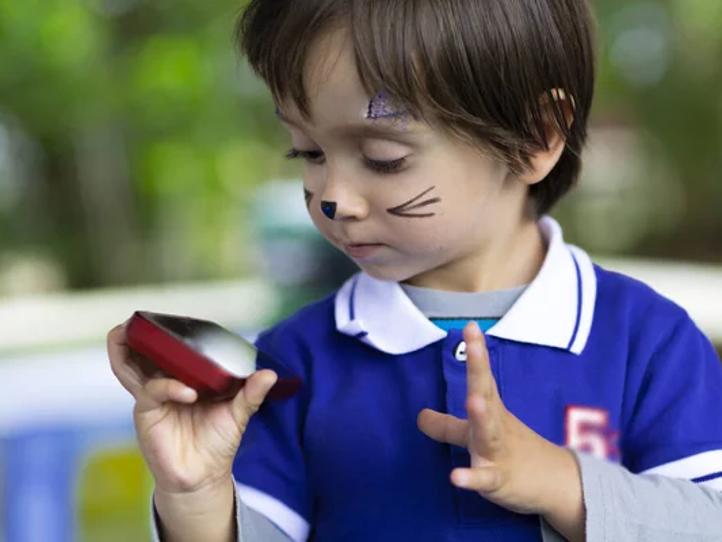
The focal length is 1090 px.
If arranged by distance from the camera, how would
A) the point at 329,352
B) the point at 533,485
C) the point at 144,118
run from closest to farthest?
the point at 533,485, the point at 329,352, the point at 144,118

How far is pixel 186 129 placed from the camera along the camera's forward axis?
6.83m

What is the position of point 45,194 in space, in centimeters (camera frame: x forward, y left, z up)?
(740, 214, 52)

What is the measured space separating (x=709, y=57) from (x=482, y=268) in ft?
25.5

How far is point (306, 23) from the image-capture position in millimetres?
925

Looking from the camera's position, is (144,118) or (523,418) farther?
(144,118)

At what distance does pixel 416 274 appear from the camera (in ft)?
3.34

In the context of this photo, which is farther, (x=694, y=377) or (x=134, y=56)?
(x=134, y=56)

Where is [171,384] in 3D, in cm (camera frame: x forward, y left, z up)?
(89, 15, -9)

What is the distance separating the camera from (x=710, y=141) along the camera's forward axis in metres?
8.35

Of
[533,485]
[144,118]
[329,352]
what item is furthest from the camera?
[144,118]

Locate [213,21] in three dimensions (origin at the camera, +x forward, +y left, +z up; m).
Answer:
(6.85, 0.93, 1.57)

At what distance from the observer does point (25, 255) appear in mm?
7417

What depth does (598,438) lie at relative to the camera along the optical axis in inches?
38.4

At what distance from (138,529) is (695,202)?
653 cm

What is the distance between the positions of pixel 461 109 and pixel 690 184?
804cm

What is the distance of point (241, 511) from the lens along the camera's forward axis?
3.22 ft

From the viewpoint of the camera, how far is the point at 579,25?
3.29 ft

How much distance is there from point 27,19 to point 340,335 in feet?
17.1

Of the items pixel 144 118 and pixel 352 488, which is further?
pixel 144 118

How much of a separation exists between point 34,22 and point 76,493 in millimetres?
4031

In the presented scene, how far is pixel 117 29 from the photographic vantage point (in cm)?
697

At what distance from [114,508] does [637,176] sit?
279 inches
